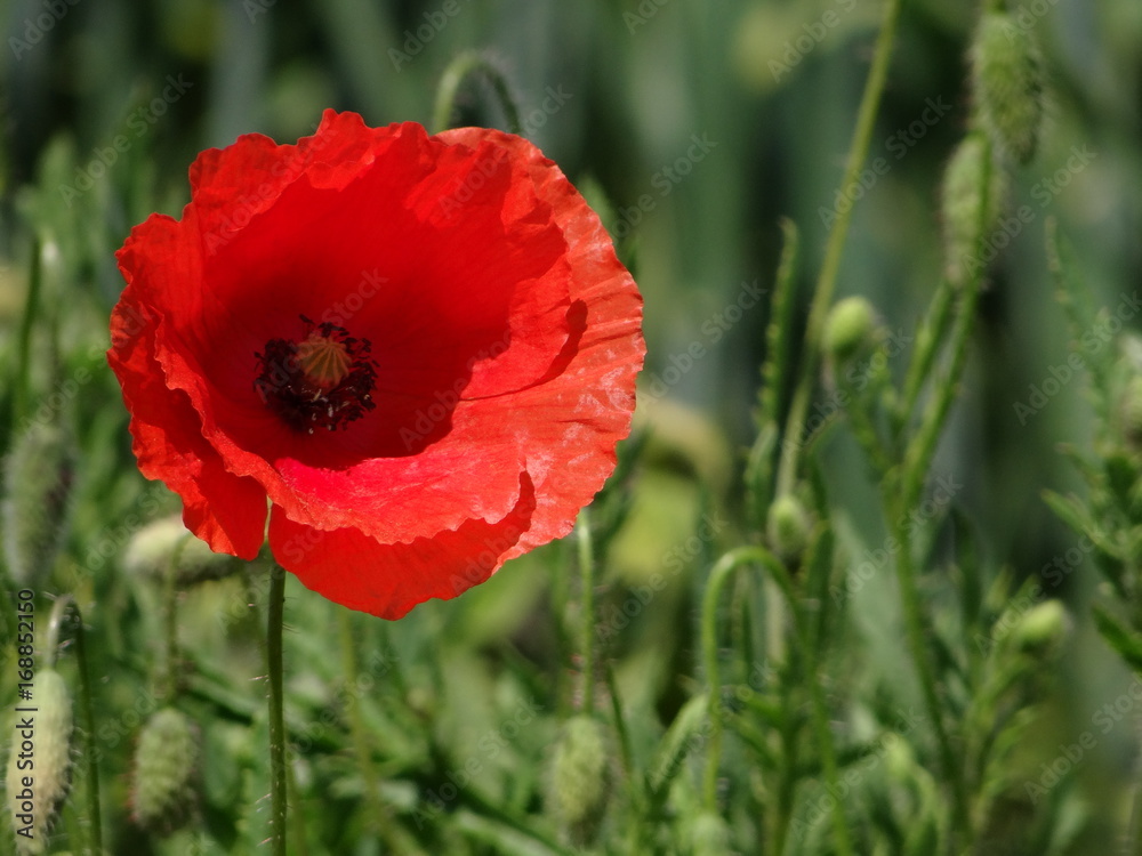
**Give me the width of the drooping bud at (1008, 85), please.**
0.011 m

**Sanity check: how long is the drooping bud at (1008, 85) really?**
0.024 m

